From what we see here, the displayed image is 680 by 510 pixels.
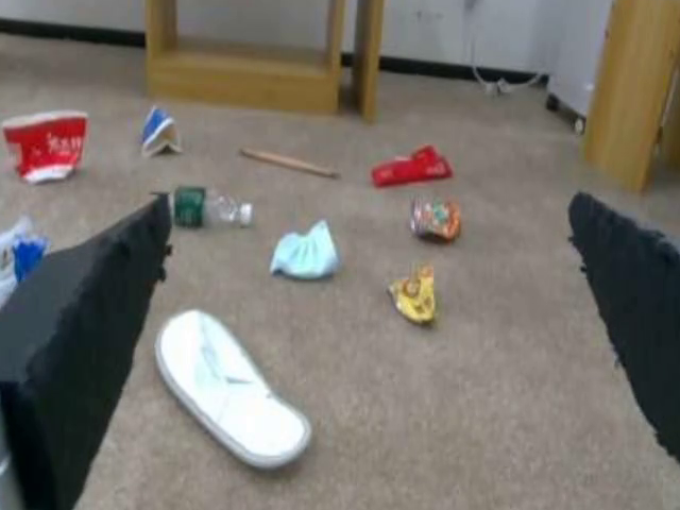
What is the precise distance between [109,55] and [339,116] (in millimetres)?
926

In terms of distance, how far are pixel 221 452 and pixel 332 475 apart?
0.421 ft

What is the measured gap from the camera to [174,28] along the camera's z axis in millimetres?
1808

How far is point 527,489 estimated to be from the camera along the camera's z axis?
61.0 centimetres

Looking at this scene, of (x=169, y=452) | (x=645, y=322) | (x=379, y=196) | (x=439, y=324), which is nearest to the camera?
(x=645, y=322)

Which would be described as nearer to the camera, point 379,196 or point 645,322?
point 645,322

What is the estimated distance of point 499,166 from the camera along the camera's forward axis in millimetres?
1447

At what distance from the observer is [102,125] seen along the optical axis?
1.327 meters

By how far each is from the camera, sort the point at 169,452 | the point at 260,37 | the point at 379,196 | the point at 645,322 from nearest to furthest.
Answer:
the point at 645,322 → the point at 169,452 → the point at 379,196 → the point at 260,37

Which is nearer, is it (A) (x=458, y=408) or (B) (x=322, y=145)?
(A) (x=458, y=408)

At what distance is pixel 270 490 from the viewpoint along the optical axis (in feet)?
1.854

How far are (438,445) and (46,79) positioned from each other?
154.2 centimetres

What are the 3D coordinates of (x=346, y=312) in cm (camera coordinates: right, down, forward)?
(1.1, 6.8, 83.1)

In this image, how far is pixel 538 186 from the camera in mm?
1365

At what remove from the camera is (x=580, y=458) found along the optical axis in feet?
2.146

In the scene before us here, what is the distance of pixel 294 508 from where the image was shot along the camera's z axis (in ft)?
1.815

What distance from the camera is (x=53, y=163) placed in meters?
1.063

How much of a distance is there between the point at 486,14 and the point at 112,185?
66.94 inches

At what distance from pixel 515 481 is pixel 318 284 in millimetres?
399

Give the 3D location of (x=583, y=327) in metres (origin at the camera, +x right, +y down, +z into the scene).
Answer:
(0.412, 0.091, 0.874)

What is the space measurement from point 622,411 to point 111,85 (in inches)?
60.72

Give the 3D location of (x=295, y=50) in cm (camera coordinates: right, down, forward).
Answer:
(-16.1, -56.1, 183.8)
